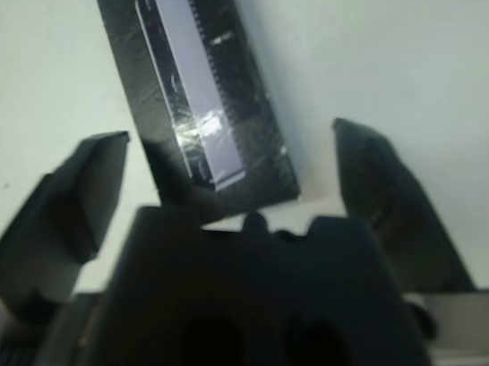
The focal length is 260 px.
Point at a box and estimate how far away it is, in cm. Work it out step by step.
Location: (210, 137)
Endpoints: (129, 104), (255, 63)
Size in pixels = sqrt((255 - 129)^2 + (104 - 63)^2) = 133 px
True size ≈ 5.4 cm
Distance = focal length * true size / size in pixels = 260 * 5.4 / 133 = 10.6 cm
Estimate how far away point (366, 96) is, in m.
0.11
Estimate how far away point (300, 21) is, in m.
0.11
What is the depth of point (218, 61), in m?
0.10
